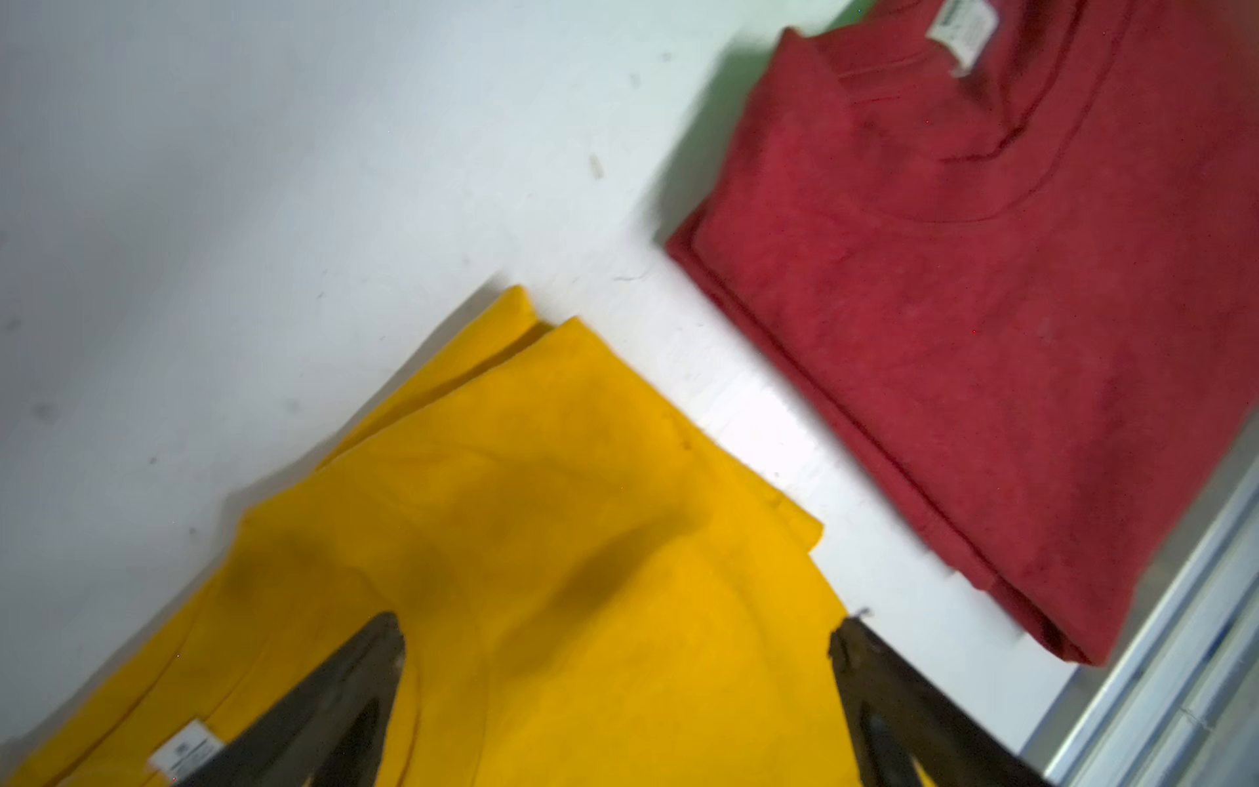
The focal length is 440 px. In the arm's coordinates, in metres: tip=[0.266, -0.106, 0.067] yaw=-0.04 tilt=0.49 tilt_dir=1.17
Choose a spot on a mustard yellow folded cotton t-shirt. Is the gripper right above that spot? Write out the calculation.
Mustard yellow folded cotton t-shirt: pixel (545, 532)
Going straight down, the gripper lands at: (598, 556)
Offset right in the image: about -0.016 m
Offset up in the image: about 0.008 m
Image right, in the arm's axes = (cos(yaw), sin(yaw)) = (cos(-0.04), sin(-0.04)) = (0.999, -0.040)
Image up, in the arm's axes = (-sin(yaw), cos(yaw)) = (0.040, 0.999)
Move = offset right * image right + offset up * image up = -0.016 * (0.999, -0.040) + 0.008 * (0.040, 0.999) = (-0.016, 0.009) m
Target = tip + move = (0.266, -0.106) + (-0.016, 0.009) = (0.250, -0.097) m
Length of the move = sqrt((-0.016)^2 + 0.009^2) = 0.018 m
Lined up (within 0.02 m)? 0.018 < 0.02, so yes
